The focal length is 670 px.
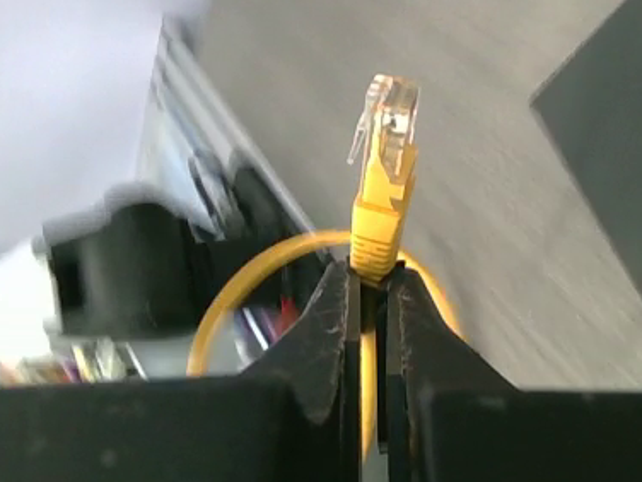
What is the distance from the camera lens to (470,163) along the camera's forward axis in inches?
12.63

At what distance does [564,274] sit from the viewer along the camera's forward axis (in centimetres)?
27.8

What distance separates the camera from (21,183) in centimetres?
71.4

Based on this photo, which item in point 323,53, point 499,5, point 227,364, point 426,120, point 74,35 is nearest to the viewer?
point 499,5

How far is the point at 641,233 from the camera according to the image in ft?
0.715

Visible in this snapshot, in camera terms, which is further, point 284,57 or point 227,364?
point 227,364

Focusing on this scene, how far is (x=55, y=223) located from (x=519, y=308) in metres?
0.601

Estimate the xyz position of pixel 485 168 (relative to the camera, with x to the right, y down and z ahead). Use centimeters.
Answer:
(7.9, -3.5, 31.2)

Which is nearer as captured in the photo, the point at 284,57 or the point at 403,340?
the point at 403,340

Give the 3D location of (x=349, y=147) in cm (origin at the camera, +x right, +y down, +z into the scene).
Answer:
(1.8, -5.7, 41.0)

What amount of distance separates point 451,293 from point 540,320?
0.058 metres

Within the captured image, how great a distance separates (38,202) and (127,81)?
0.544ft

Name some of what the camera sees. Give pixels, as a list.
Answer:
- yellow cable [366,378]

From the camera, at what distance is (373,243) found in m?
0.124

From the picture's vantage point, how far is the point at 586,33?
10.09 inches

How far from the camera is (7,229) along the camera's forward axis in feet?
2.441

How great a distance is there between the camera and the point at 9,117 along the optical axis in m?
0.661

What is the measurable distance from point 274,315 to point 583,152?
0.281 m
